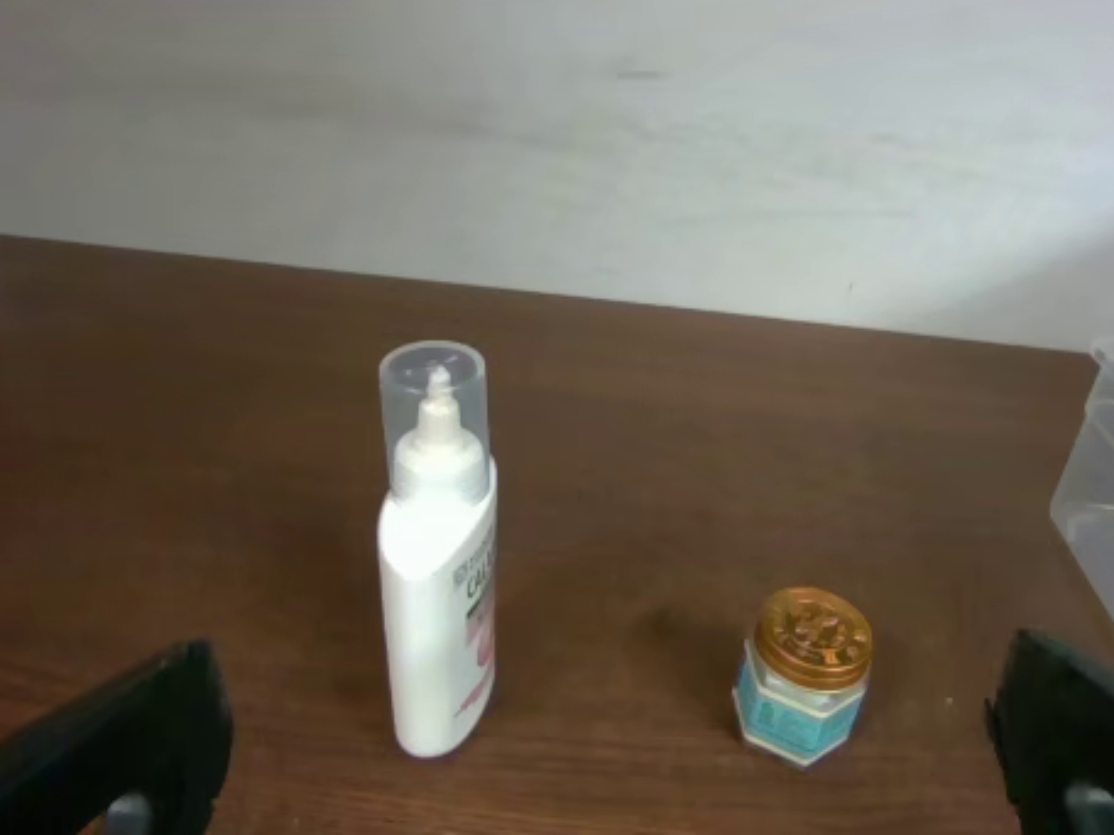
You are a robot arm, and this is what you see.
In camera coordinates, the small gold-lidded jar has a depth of 10.4 in.
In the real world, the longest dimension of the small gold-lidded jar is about 2.4 in.
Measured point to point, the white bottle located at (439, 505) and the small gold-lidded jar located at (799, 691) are 5.3 in apart.
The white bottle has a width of 1.3 in.
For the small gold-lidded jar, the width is 1.6 in.
